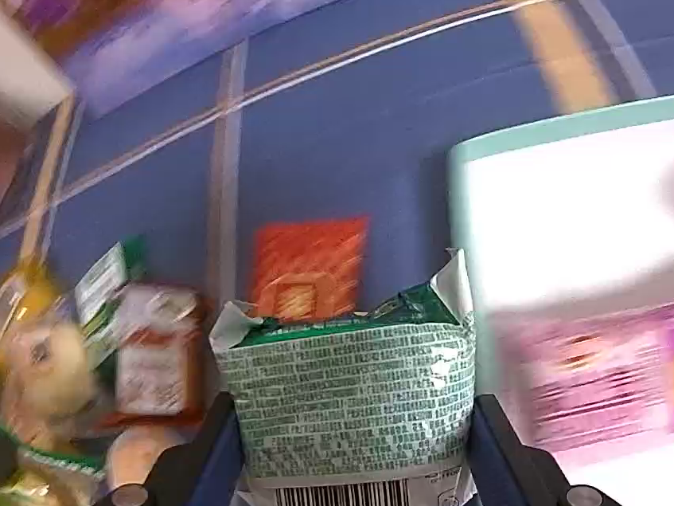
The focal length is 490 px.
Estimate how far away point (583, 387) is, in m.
0.142
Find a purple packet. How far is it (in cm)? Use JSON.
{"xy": [660, 364], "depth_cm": 13.2}
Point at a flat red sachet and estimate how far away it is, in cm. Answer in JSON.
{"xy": [309, 264], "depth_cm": 23.7}
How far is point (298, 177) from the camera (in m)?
0.270
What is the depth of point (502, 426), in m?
0.100
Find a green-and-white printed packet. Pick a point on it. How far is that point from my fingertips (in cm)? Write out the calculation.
Where the fingertips would meet: at (353, 406), depth ≈ 12.9 cm
Green-and-white printed packet: at (350, 396), depth ≈ 10.8 cm
Ahead = object depth − fingertip depth = 10.8 − 12.9 = -2.1 cm
Right of the fingertips ≈ -0.1 cm
Down from the fingertips ≈ -0.9 cm
Straight-line distance = √(ahead² + right² + down²) = √((-2.1)² + (-0.1)² + (-0.9)²) = 2.3 cm
